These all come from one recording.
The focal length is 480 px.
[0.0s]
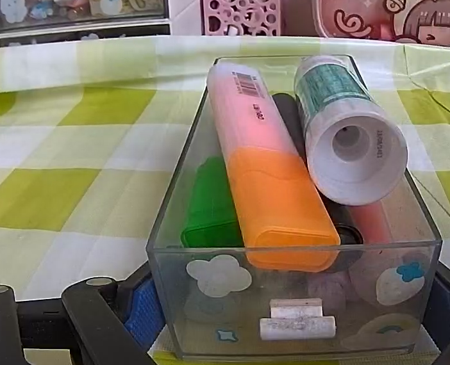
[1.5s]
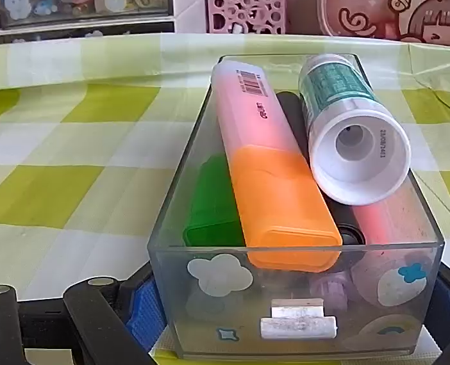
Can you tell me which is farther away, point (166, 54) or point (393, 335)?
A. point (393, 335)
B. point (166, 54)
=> B
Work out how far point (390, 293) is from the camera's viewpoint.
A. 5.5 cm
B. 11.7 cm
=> B
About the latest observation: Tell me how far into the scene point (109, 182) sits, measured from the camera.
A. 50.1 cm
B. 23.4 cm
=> B
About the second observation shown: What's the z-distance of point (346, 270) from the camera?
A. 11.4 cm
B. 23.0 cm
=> A
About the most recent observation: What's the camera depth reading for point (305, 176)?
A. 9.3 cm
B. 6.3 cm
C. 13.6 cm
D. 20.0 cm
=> C
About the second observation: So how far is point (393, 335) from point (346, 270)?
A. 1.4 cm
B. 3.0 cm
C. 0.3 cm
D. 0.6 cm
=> B
